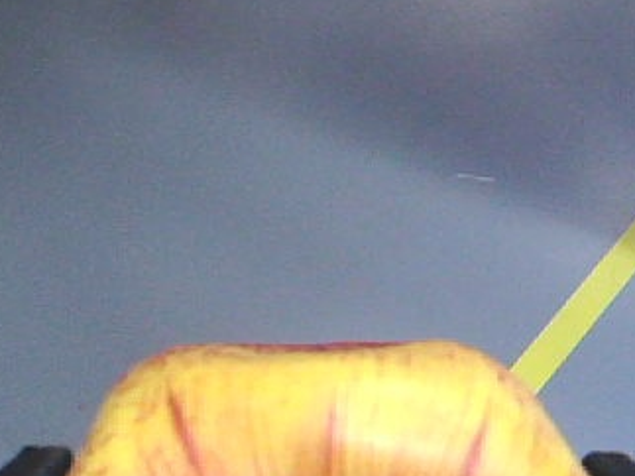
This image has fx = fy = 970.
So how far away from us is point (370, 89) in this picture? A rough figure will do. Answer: 199 cm
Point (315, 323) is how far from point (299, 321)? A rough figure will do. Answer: 3 cm
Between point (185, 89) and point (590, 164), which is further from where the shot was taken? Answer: Point (185, 89)
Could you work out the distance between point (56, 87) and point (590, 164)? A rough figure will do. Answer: 126 cm
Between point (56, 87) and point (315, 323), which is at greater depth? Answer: Point (56, 87)
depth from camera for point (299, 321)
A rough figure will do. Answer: 158 cm
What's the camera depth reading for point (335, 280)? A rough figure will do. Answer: 162 cm
